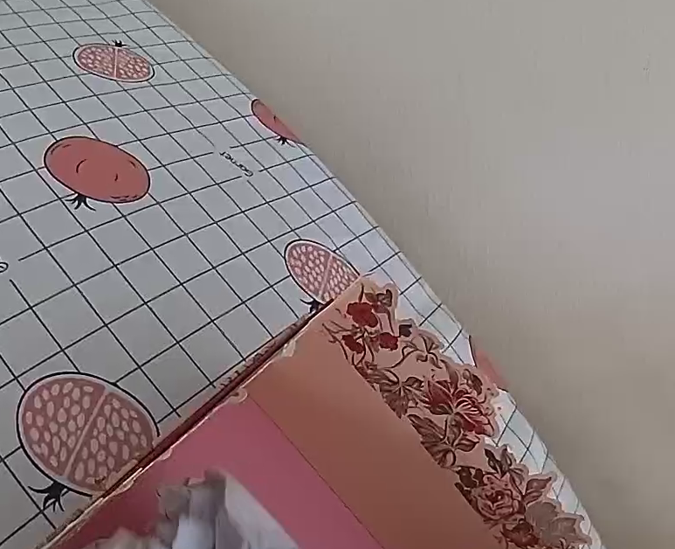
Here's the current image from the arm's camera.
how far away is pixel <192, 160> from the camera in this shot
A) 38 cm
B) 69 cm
A) 38 cm
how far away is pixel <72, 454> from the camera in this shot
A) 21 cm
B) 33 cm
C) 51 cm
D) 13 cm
A) 21 cm
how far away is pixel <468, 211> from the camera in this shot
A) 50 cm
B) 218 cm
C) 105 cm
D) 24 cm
A) 50 cm
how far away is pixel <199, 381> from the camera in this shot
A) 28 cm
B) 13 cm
A) 28 cm
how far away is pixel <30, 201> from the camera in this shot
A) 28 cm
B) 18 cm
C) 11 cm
A) 28 cm
